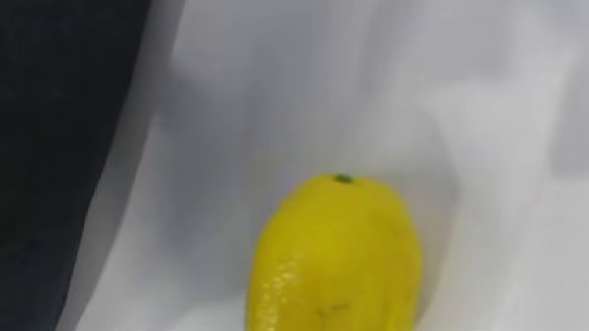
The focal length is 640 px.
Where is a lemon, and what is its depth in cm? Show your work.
Position in the image: (332, 298)
Opposite edges: (250, 282), (417, 312)
Apparent span = √((417 - 250)² + (312 - 282)²) = 170 px
Real span ≈ 4.8 cm
Depth = focal length × real span / apparent span = 640 × 4.8 / 170 = 18.1 cm
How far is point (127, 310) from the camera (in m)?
0.26
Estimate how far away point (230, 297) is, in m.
0.23
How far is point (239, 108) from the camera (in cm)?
22.7
